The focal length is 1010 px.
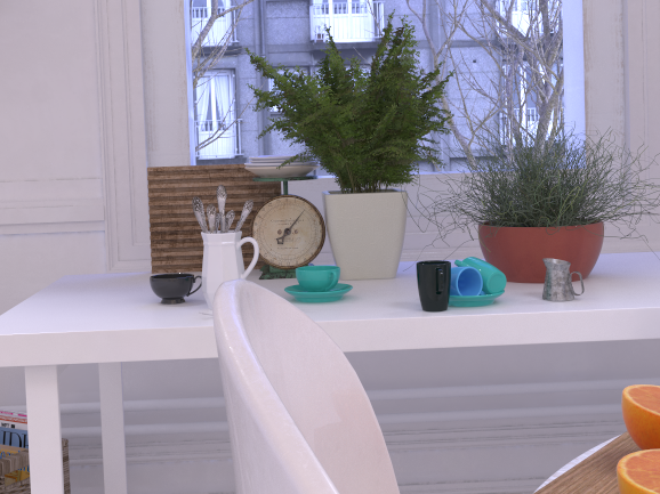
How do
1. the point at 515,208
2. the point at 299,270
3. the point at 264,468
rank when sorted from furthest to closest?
the point at 515,208, the point at 299,270, the point at 264,468

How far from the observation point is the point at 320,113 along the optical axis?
1.88 m

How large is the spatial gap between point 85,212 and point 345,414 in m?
2.10

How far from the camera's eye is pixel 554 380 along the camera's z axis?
8.68ft

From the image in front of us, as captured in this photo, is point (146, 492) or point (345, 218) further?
point (146, 492)

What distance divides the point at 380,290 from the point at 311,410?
1420 mm

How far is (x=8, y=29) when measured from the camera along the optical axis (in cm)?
247

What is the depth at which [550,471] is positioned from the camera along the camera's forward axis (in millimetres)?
2634

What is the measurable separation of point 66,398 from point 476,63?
155 inches

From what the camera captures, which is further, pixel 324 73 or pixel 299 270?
pixel 324 73

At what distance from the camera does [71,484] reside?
258 cm

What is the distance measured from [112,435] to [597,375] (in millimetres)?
1241

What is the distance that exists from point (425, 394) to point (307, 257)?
0.64 meters

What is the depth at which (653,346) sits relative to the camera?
2.65 m

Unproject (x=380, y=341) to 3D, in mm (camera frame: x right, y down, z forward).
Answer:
(78, 146, 1574)

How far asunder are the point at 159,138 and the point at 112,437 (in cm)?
76

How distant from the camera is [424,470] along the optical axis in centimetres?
263

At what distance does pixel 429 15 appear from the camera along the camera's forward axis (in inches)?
230

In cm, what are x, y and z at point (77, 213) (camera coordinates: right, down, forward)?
(-63, -8, 251)

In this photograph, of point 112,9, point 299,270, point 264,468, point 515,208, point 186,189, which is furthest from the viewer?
point 112,9

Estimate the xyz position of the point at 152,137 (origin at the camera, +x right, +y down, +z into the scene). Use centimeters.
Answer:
(-45, -28, 256)

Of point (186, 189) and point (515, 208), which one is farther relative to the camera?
point (186, 189)

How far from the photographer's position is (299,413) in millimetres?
440
